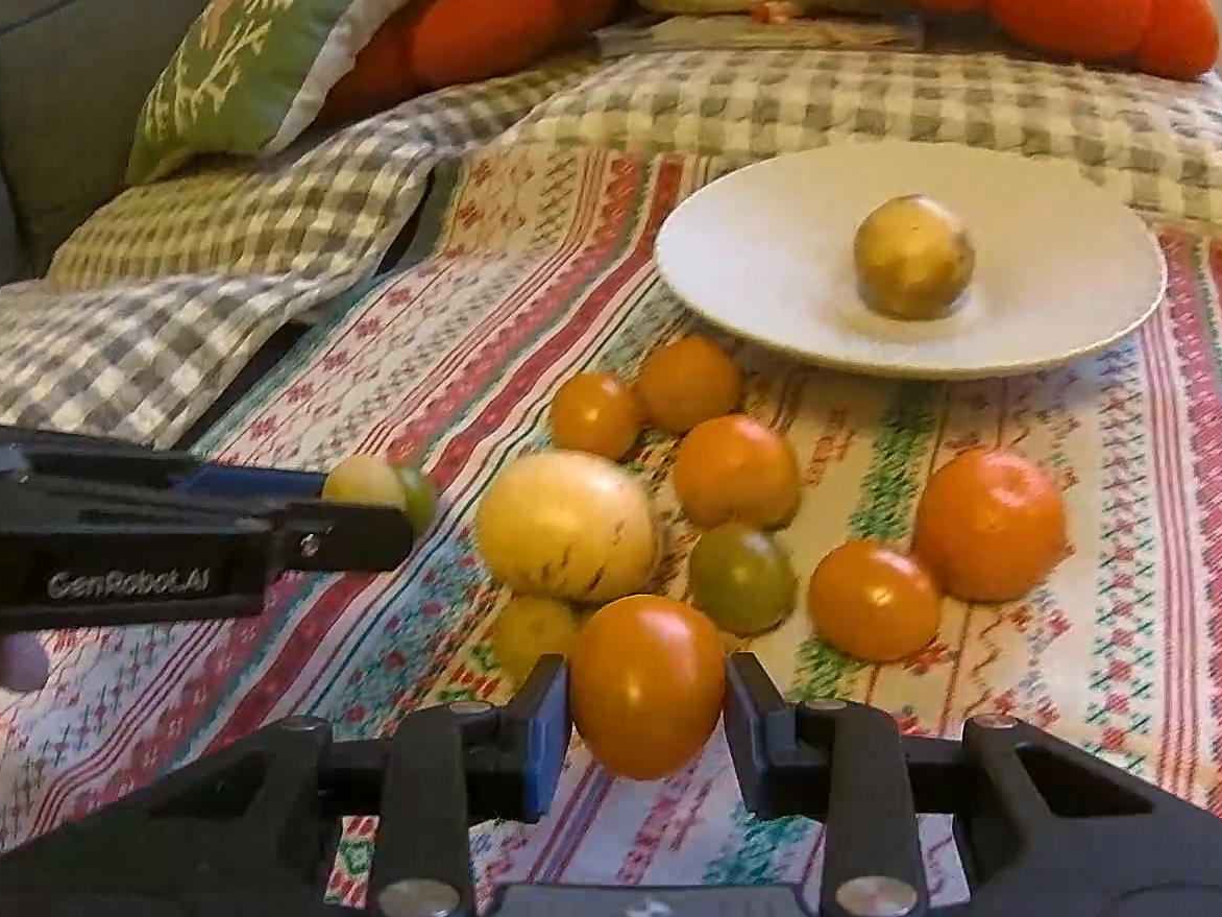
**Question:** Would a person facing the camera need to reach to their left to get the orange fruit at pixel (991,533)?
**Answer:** Yes

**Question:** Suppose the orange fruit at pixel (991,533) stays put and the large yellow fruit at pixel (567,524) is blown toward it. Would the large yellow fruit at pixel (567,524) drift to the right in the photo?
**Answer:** Yes

